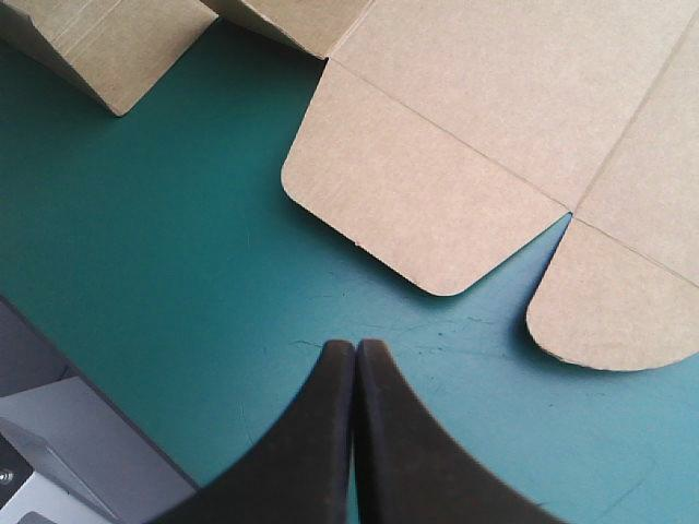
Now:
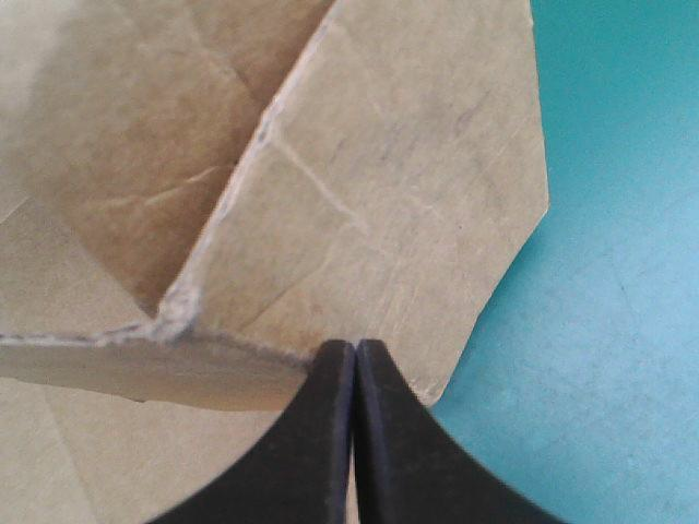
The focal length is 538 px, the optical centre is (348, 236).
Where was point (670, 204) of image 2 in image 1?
out of view
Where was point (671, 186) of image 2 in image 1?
out of view
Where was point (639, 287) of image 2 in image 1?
out of view
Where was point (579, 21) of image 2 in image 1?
out of view
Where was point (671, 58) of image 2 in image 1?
out of view
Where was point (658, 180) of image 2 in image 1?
out of view
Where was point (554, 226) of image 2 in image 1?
out of view
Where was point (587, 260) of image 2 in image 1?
out of view
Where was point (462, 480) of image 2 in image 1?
on the gripper
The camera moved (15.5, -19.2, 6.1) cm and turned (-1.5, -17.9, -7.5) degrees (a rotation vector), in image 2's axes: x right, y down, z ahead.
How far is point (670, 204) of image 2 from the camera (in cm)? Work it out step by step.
Same point in image 1: out of view, so can't triangulate
Depth by eye ≈ 25.6 cm
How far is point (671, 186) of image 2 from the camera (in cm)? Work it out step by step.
Same point in image 1: out of view, so can't triangulate
Depth by eye ≈ 25.8 cm
